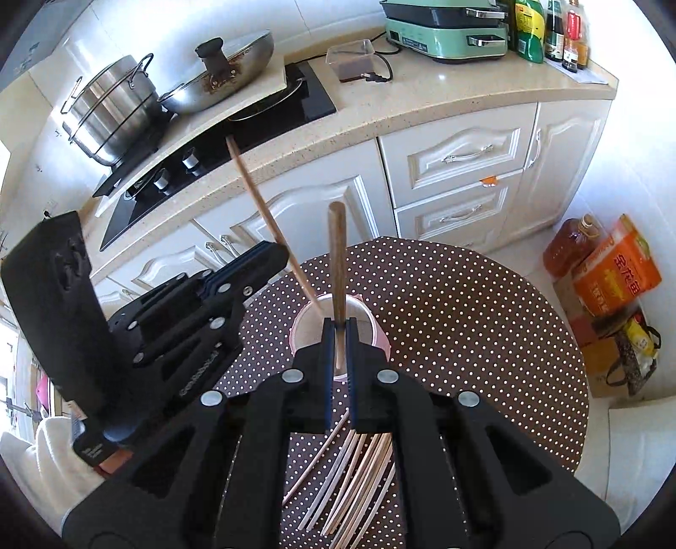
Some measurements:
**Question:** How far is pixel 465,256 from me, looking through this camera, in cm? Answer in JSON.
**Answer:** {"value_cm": 33.2}

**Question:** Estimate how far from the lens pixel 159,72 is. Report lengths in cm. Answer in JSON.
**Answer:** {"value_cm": 54.1}

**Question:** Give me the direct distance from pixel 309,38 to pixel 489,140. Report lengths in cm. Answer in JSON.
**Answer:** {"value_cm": 67.2}

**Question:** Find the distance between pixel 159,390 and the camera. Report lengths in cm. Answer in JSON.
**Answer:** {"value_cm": 7.2}

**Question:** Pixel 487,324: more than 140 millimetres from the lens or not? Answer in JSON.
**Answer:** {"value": true}

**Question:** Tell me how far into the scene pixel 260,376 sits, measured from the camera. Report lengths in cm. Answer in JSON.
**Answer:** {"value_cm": 33.3}

